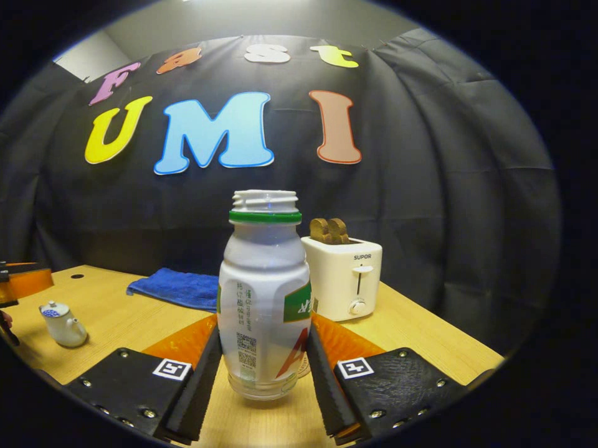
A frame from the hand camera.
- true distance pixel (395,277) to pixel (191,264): 24.7 inches
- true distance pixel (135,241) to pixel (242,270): 24.1 inches
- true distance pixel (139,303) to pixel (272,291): 17.9 inches
